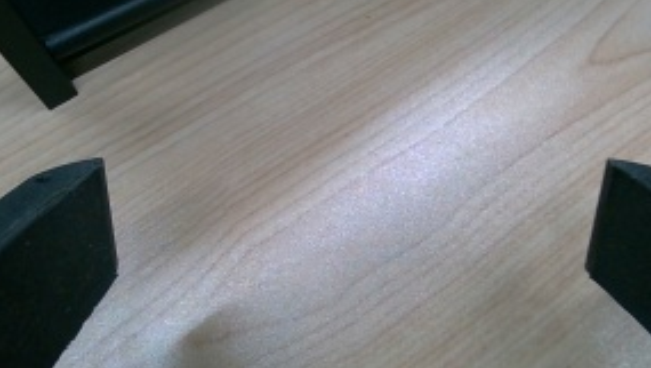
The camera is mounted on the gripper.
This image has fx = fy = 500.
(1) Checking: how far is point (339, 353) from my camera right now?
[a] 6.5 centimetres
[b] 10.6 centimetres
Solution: [b] 10.6 centimetres
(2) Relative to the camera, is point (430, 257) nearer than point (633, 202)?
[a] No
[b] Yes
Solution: [a] No
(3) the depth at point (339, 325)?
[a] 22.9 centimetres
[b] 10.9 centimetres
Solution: [b] 10.9 centimetres
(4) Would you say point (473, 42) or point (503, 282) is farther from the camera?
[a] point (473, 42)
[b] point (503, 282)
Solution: [a] point (473, 42)
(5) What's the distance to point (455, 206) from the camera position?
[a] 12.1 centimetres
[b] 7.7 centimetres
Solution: [a] 12.1 centimetres
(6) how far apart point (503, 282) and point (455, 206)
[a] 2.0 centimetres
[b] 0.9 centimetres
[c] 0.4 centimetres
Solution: [a] 2.0 centimetres
